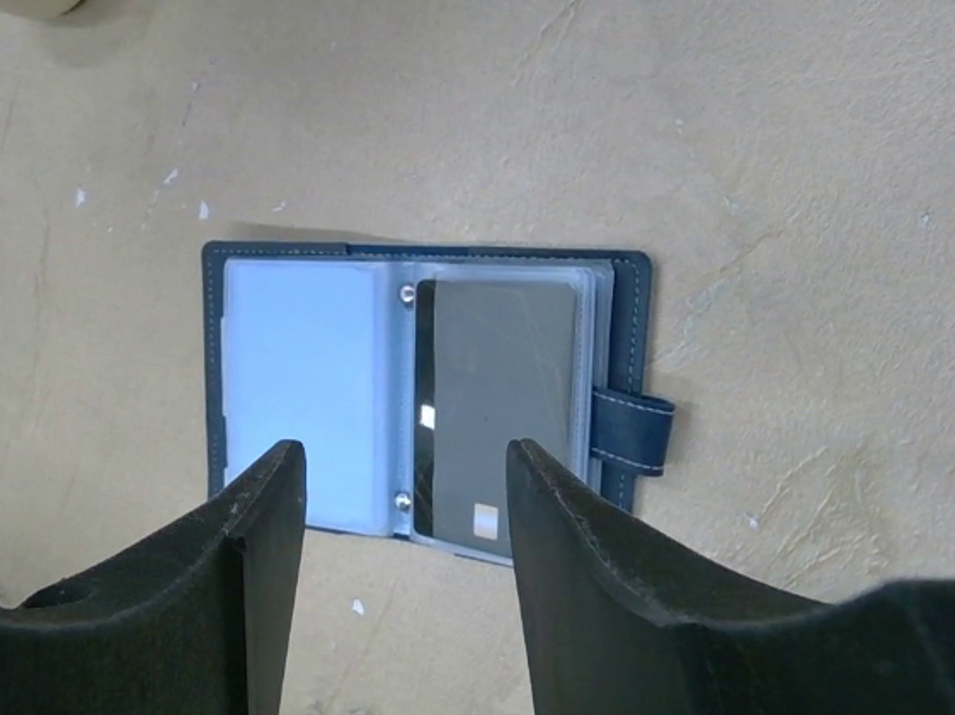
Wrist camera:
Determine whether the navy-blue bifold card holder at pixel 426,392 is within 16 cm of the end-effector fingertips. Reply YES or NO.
YES
